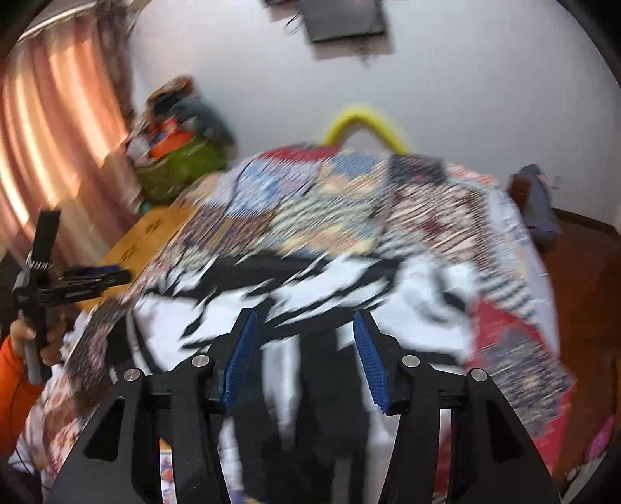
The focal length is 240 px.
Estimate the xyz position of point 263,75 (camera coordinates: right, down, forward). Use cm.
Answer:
(-23.3, -107.7, 109.9)

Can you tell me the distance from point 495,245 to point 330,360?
0.355 meters

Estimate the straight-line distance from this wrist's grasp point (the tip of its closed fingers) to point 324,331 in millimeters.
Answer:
95

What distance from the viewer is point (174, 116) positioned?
1189 millimetres

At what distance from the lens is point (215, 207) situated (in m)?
0.622

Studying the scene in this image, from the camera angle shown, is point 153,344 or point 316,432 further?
point 153,344

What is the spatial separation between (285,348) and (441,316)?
15.3cm

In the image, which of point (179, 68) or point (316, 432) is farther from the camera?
point (179, 68)

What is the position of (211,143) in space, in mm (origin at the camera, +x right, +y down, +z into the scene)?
(-642, -805, 1470)

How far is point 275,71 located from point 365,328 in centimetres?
147.4

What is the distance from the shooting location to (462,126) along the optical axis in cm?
90.1

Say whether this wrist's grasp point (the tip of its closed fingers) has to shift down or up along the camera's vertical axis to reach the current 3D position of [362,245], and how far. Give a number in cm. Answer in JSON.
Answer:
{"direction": "up", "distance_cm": 5.2}

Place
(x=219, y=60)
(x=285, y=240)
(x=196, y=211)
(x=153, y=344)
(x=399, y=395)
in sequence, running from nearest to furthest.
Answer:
(x=399, y=395) < (x=153, y=344) < (x=285, y=240) < (x=196, y=211) < (x=219, y=60)

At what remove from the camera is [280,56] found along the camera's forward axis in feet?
3.233

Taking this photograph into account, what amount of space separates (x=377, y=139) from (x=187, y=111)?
1188 mm

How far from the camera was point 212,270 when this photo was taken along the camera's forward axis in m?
0.342

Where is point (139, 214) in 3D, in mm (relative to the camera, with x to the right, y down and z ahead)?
(-1224, -322, 1480)

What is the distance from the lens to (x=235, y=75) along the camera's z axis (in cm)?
114.1

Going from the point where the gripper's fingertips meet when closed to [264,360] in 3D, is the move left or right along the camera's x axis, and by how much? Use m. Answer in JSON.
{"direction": "left", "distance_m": 0.038}

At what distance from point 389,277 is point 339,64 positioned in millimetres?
1232

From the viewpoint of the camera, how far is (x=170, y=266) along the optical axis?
51.1 cm

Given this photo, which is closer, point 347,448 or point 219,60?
point 347,448

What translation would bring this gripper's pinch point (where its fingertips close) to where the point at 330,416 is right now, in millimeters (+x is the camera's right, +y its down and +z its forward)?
(21, 91, 33)

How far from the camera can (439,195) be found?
41.9 centimetres

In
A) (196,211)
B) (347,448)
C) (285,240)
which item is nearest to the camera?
(347,448)

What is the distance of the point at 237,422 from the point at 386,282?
0.200 meters

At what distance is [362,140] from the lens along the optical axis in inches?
47.12
